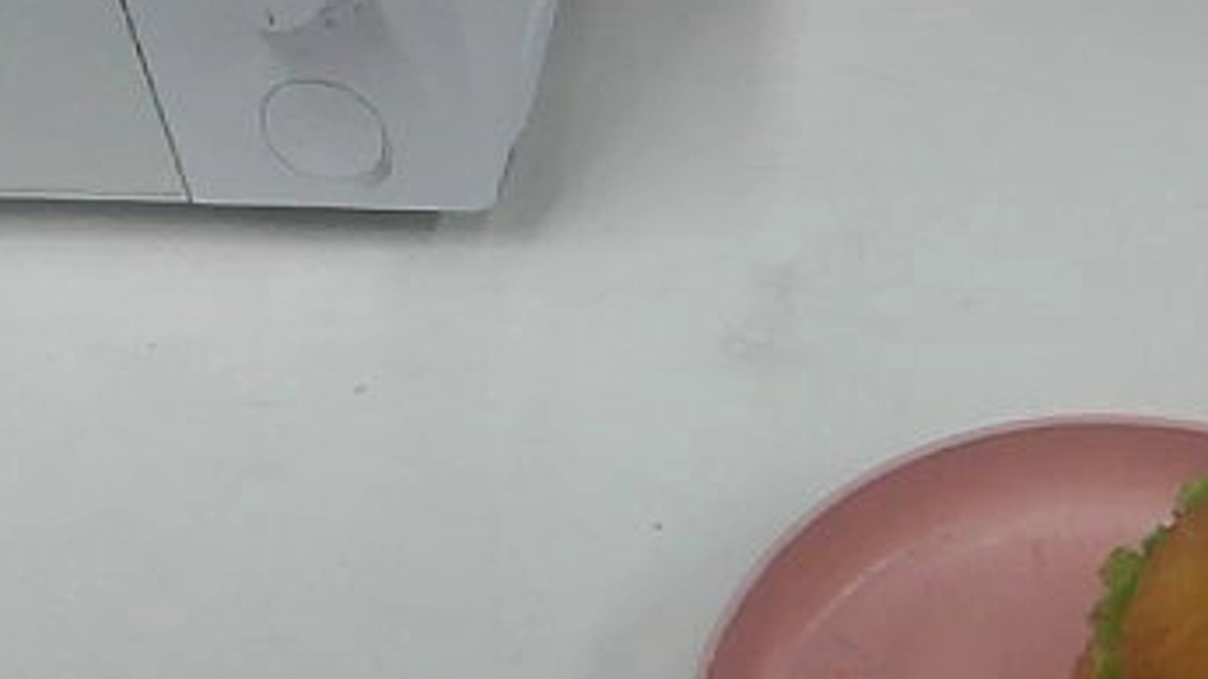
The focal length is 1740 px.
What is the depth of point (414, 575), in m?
0.46
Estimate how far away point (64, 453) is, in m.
0.49
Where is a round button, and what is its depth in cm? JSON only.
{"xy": [323, 127], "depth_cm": 50.7}
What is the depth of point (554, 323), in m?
0.52
